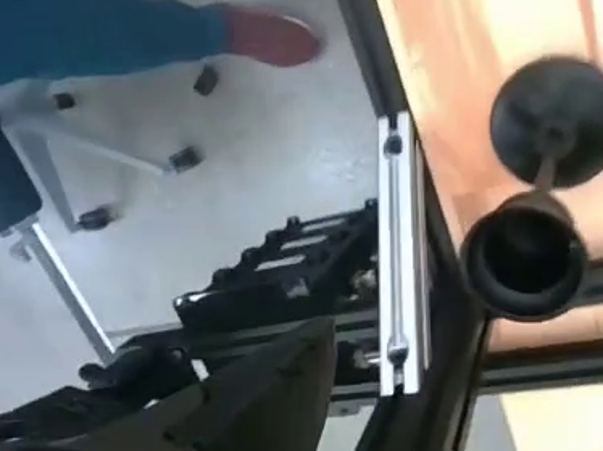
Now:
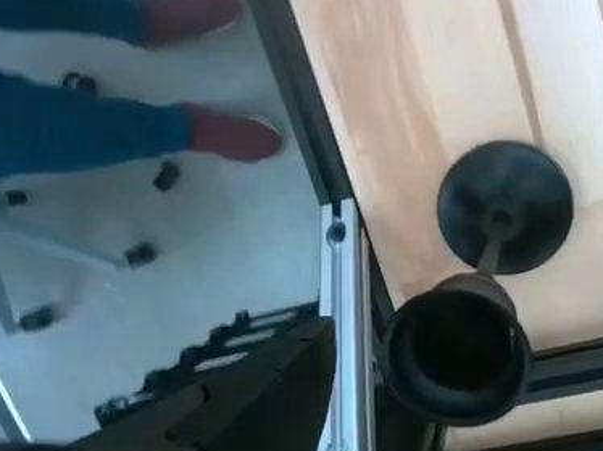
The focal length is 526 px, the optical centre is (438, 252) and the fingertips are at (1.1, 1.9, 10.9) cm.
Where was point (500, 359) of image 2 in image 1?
[560, 268]
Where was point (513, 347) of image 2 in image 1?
[572, 257]
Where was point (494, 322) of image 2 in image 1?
[557, 235]
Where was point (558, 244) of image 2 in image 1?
out of view
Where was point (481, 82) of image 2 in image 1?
out of view
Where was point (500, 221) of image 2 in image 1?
[554, 138]
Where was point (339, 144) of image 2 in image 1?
[395, 56]
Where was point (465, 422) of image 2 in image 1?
[526, 319]
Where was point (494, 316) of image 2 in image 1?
[556, 230]
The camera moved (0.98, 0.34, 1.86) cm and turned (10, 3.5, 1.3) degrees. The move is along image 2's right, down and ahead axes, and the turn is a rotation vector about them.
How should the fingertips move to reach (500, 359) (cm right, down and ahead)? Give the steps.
Same point in image 1: (560, 268)
Lens distortion: small
Without the rotation = (560, 268) rotated by (-10, -3.5, -1.3) degrees = (530, 358)
Shift in x = 530 - 500 = 30 px
Pixels from centre = 530 - 438 = 92 px
Depth = (focal length * move right - pixels from centre * move ahead) / shift = (526 * 0.98 - 92 * 1.86) / 30 = (515.48 - 171.12) / 30 = 344.36 / 30 = 11.5 cm
Right of the camera = (x - centre x) * depth / focal length = (500 - 438) * 11.5 / 526 = 1.4 cm
Down from the camera = (y - centre y) * depth / focal length = (359 - 252) * 11.5 / 526 = 2.3 cm
Offset = (right, down, depth) - fingertips = (1.4, 2.3, 11.5) - (1.1, 1.9, 10.9) = (0.3, 0.4, 0.6) cm
If I closed now, would that point be between the fingertips? yes
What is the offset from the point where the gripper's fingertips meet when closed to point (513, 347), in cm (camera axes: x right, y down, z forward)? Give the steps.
Same point in image 1: (572, 257)
Lens distortion: small
Without the rotation = (572, 257) rotated by (-10, -3.5, -1.3) degrees = (541, 347)
Shift in x = 541 - 513 = 28 px
Pixels from centre = 541 - 438 = 103 px
Depth = (focal length * move right - pixels from centre * move ahead) / shift = (526 * 0.98 - 103 * 1.86) / 28 = (515.48 - 191.58) / 28 = 323.9 / 28 = 11.6 cm
Right of the camera = (x - centre x) * depth / focal length = (513 - 438) * 11.6 / 526 = 1.7 cm
Down from the camera = (y - centre y) * depth / focal length = (347 - 252) * 11.6 / 526 = 2.1 cm
Offset = (right, down, depth) - fingertips = (1.7, 2.1, 11.6) - (1.1, 1.9, 10.9) = (0.6, 0.2, 0.7) cm
If I closed now, would that point be between the fingertips? yes
